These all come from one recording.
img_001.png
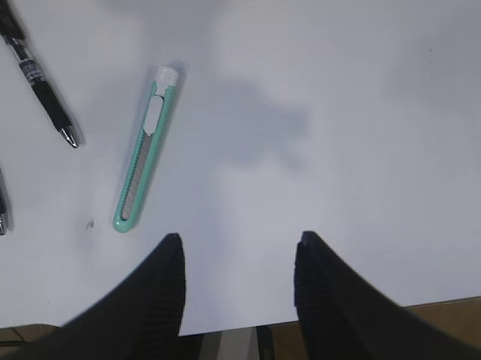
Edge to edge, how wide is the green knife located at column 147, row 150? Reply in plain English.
Something like 15 millimeters.
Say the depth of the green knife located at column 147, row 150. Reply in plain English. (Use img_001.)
It's about 272 millimeters away.
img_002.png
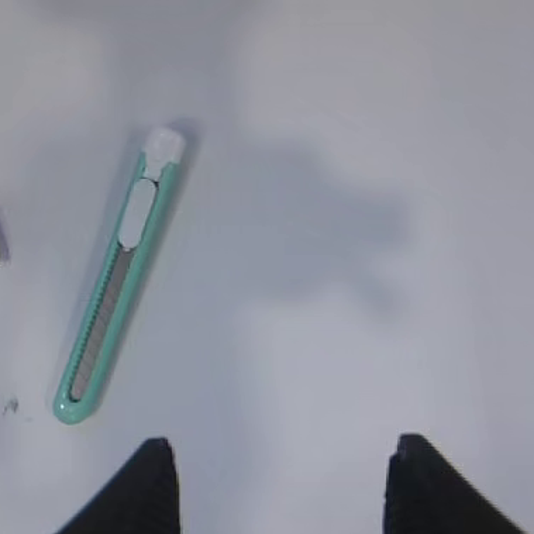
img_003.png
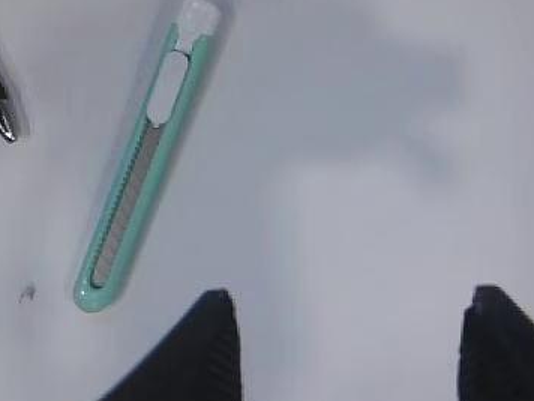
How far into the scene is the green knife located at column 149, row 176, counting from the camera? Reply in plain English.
The camera is 286 millimeters from the green knife located at column 149, row 176.
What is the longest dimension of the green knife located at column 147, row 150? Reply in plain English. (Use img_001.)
Estimated 127 millimeters.
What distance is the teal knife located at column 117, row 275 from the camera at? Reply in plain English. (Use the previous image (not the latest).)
Maybe 282 millimeters.
